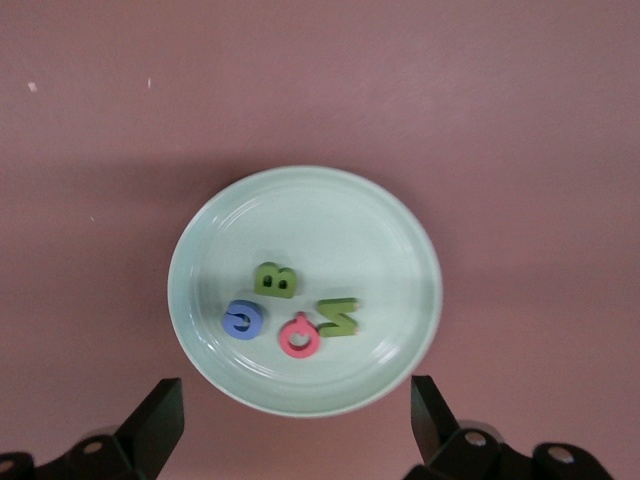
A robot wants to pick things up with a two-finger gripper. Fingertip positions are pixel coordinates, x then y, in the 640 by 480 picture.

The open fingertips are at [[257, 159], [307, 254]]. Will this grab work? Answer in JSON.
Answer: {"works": true}

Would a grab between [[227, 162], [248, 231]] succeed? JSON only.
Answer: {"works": true}

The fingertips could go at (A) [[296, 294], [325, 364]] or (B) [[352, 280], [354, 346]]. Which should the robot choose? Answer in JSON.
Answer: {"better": "B", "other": "blocked"}

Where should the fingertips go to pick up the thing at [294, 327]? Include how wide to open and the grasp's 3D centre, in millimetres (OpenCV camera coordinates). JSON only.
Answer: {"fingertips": [[280, 359], [359, 288]], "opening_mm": 88, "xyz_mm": [-3, 66, 307]}

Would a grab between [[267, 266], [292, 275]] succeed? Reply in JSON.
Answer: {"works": false, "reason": "too_narrow"}

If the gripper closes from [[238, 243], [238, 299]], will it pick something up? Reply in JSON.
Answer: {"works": false, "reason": "misses"}

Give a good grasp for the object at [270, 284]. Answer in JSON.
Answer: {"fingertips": [[274, 304], [281, 248]]}

